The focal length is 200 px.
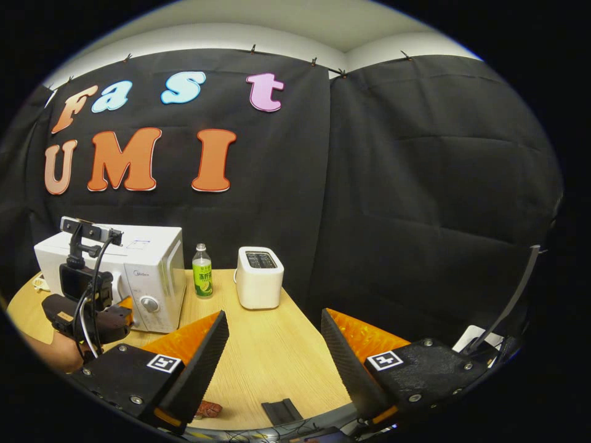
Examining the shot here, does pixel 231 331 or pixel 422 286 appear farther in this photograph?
pixel 422 286

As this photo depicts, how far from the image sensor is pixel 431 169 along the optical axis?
547mm

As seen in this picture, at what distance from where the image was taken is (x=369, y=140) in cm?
75.7

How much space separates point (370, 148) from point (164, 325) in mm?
995

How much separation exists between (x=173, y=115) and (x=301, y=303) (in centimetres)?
127.2

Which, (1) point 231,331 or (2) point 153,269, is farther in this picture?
(1) point 231,331

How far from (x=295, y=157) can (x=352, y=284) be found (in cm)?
69.1

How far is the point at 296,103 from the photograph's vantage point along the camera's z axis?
2.674ft

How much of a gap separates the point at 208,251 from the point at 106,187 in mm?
584

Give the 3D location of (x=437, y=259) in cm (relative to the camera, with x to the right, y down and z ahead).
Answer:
(47.6, 13.4, 51.4)

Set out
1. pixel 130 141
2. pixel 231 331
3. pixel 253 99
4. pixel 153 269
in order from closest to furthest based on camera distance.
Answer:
pixel 153 269
pixel 231 331
pixel 130 141
pixel 253 99

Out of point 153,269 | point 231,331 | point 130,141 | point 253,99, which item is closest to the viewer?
point 153,269

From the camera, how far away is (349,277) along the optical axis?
799mm

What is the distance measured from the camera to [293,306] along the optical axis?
572 millimetres

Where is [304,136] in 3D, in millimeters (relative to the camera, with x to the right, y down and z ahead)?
(54, -468, 871)

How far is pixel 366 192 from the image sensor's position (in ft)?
2.539

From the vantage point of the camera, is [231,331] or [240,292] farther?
[240,292]

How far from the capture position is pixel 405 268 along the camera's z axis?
1.981ft

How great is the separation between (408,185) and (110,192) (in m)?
1.185

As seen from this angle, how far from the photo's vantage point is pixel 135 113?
0.497 meters

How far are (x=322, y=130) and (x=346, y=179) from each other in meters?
0.326

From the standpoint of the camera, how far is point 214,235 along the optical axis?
2.593 ft

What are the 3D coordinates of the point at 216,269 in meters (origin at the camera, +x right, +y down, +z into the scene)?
(-0.357, 0.249, 0.819)
